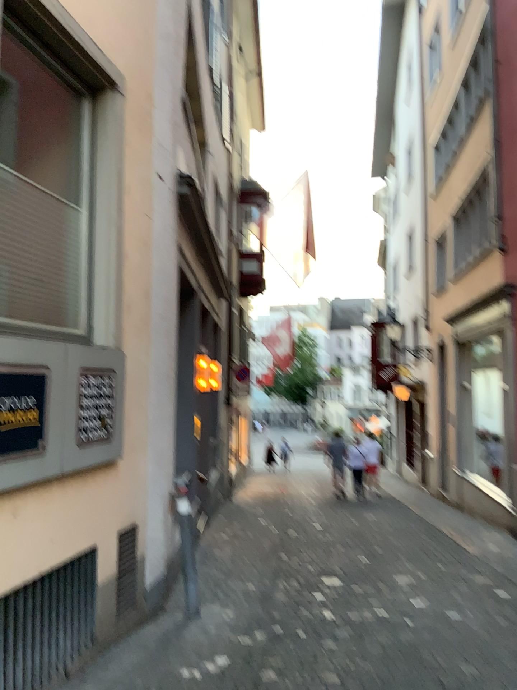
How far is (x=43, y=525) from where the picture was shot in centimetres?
293

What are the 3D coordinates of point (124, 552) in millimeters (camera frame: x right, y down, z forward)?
(-894, 1438, 3838)

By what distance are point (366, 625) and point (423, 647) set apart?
47cm

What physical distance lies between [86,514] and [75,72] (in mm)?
2724

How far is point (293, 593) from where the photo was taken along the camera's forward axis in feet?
15.8

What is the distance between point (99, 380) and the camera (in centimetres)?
341

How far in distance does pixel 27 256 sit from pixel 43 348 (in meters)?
0.54

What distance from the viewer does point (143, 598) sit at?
407 centimetres

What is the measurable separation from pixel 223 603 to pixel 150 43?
437cm

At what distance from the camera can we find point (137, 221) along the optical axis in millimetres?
4129

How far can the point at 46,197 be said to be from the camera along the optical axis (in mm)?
3295

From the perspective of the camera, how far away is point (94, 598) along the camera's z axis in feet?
11.2

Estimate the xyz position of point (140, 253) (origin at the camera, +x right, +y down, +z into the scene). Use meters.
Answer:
(-0.85, -0.61, 4.17)

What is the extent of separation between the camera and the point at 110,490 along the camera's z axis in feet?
11.8

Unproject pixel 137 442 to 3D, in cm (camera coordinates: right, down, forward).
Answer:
(-85, 73, 403)

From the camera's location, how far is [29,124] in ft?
12.7

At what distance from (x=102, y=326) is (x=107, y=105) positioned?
149 centimetres
